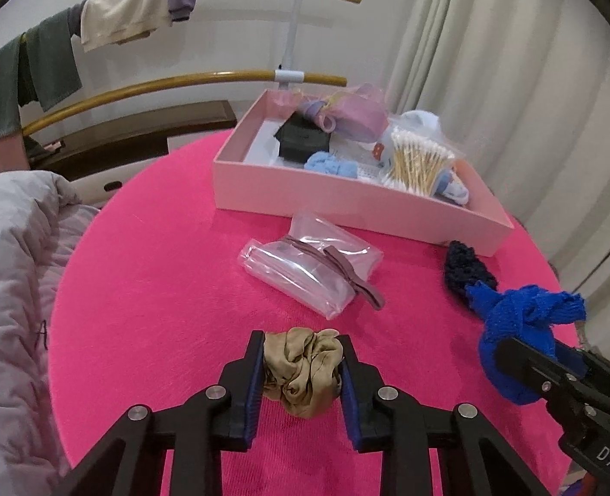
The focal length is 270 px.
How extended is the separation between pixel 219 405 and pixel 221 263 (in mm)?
126

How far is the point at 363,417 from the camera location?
0.209 feet

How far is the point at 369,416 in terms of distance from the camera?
0.064m

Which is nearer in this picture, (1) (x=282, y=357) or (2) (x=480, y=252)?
(1) (x=282, y=357)

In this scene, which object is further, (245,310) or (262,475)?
(245,310)

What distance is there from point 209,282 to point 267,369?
8.8 centimetres

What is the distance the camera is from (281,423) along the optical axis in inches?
4.48

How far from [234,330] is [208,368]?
2.8 centimetres

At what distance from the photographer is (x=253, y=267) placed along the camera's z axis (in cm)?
17.0

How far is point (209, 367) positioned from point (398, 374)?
108mm

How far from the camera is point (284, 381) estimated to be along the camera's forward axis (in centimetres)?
9.4

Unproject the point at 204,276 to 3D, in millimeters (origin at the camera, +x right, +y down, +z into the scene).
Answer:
(-66, 18, 170)

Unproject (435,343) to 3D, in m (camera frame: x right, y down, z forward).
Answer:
(0.088, 0.062, 0.158)

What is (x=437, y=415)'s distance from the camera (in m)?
0.062

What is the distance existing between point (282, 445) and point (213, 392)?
0.223 ft

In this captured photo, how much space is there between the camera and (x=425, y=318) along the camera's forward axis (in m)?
0.171

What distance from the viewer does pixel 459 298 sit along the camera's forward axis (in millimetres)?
190

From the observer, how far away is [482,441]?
0.148 ft

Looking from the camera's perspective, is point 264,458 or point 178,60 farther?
point 178,60

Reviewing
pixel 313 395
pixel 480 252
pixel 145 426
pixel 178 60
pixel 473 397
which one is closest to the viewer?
pixel 145 426

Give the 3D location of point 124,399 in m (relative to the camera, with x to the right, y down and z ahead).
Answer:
(-0.096, 0.080, 0.104)

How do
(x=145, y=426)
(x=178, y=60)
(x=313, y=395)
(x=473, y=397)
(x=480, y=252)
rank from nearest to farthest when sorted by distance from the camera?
(x=145, y=426) < (x=313, y=395) < (x=473, y=397) < (x=480, y=252) < (x=178, y=60)
